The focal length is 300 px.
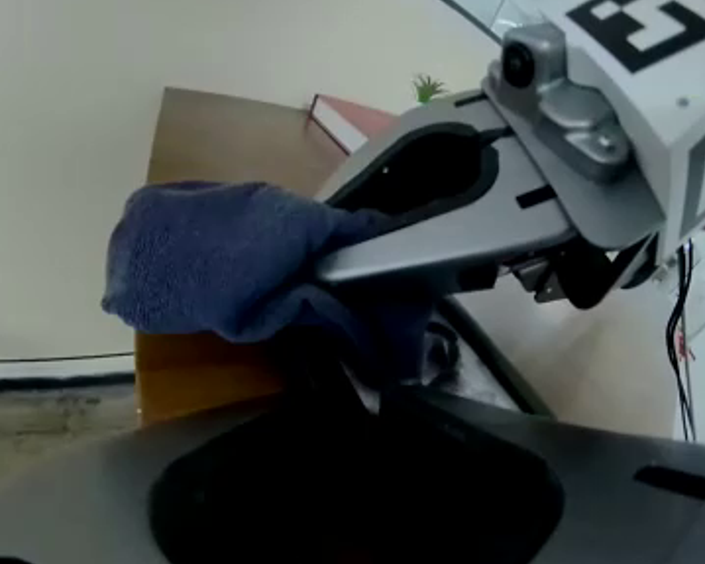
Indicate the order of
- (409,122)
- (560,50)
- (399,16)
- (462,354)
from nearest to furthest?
(560,50) → (409,122) → (462,354) → (399,16)

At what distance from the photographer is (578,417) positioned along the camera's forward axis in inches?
6.73

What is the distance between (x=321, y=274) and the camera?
0.114 metres

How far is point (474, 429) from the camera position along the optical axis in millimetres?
66

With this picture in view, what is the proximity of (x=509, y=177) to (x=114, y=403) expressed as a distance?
39.44 inches

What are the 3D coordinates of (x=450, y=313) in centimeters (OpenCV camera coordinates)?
(6.0, 2.0, 17.8)

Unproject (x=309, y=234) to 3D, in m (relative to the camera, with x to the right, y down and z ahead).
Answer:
(-0.016, -0.017, 0.104)

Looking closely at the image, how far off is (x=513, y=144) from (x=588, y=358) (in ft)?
0.763

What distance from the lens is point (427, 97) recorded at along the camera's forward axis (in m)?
0.369

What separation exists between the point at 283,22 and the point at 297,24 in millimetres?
20

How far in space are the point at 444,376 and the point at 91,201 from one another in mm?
531

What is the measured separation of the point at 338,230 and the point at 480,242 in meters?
0.054

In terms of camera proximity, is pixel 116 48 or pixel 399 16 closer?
pixel 116 48

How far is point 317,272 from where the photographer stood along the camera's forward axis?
0.113 meters

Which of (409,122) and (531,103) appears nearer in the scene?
(531,103)

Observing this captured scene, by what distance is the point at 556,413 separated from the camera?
16.7 centimetres

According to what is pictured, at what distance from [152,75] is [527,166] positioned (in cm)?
43.7

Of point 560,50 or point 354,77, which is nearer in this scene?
point 560,50

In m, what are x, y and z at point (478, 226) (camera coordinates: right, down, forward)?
(0.043, -0.018, 0.095)

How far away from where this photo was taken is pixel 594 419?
0.175 meters

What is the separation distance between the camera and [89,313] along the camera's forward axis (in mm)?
510

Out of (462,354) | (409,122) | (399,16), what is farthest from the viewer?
(399,16)

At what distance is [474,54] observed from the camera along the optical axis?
1.502 feet
